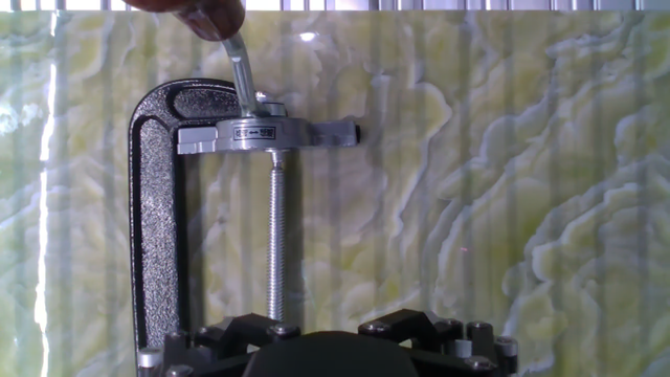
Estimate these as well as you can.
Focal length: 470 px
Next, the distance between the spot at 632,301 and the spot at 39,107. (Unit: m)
0.543
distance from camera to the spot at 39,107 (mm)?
407
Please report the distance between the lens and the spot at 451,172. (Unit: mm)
415
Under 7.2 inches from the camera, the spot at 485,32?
nope
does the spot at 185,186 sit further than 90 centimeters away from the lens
nope
